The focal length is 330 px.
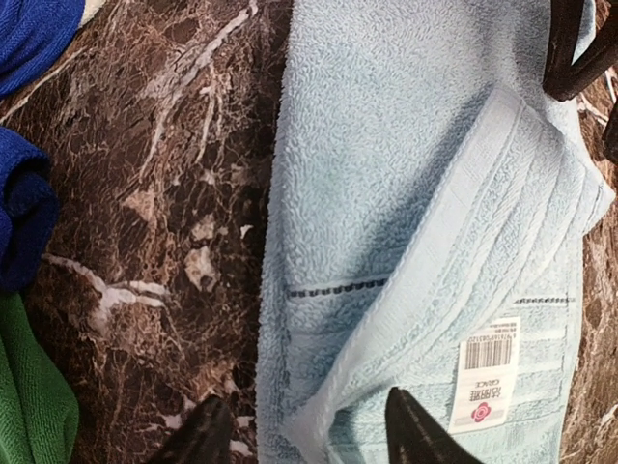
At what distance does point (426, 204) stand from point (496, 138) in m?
0.04

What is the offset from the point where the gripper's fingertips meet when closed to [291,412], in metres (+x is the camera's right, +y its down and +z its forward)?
(-0.006, 0.003, 0.003)

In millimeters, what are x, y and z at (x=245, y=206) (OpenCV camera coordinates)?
(-21, -10, 124)

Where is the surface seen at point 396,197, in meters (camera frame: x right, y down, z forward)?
(0.032, -0.012, 0.107)

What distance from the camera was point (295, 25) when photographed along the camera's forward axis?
0.352 ft

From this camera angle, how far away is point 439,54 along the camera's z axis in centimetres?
11.5

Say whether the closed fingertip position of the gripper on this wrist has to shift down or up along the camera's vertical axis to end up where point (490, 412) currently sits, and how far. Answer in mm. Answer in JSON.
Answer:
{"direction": "down", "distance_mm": 20}

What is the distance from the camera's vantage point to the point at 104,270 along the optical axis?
0.12 meters

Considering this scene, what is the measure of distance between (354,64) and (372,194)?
4.8cm

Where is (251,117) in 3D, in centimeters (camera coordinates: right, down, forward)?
(-2.0, -4.7, 12.8)

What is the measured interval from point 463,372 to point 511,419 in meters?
0.04

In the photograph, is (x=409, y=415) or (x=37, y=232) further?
(x=37, y=232)

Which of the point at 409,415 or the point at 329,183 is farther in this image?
the point at 329,183

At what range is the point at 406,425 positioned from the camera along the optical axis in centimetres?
7.0

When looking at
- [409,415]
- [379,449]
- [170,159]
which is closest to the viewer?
[409,415]

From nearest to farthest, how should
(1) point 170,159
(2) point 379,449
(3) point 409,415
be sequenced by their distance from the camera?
(3) point 409,415 → (2) point 379,449 → (1) point 170,159

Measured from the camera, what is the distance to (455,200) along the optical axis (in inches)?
3.84

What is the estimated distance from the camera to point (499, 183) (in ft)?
0.33

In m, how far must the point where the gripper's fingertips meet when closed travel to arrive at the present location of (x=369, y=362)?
0.02

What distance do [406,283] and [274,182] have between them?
57 millimetres

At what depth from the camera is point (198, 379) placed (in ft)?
0.38

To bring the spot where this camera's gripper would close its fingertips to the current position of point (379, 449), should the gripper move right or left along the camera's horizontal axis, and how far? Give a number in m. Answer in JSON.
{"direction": "right", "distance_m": 0.027}

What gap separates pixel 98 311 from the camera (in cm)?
11.7

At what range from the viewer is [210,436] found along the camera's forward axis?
68 mm

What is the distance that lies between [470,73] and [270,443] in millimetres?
163

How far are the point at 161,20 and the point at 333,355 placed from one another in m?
0.17

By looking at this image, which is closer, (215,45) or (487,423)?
(487,423)
